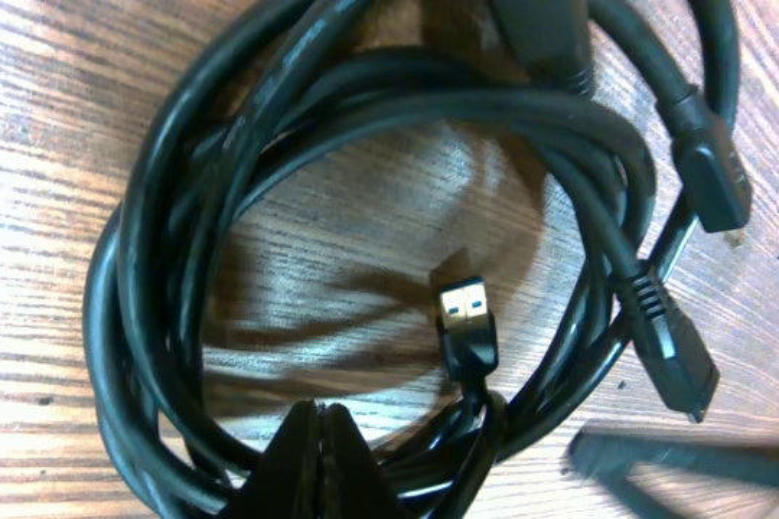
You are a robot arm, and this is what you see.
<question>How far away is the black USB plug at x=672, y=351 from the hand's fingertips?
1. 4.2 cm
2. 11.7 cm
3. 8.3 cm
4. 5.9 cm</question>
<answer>3.</answer>
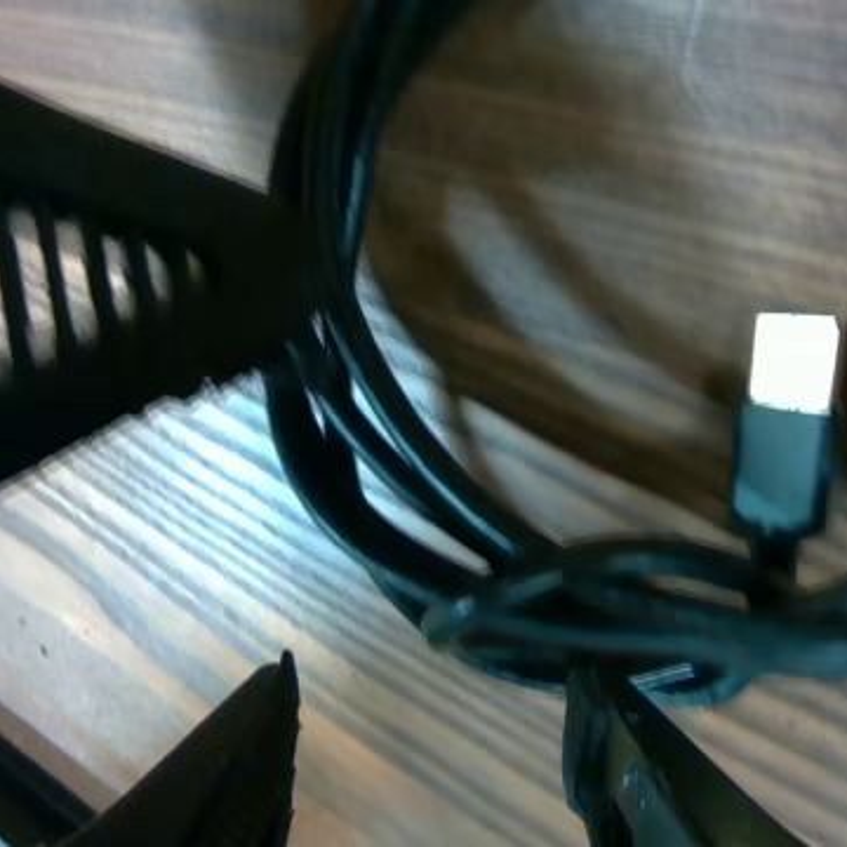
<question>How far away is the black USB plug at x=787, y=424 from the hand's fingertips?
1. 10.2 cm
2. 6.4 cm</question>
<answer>2.</answer>
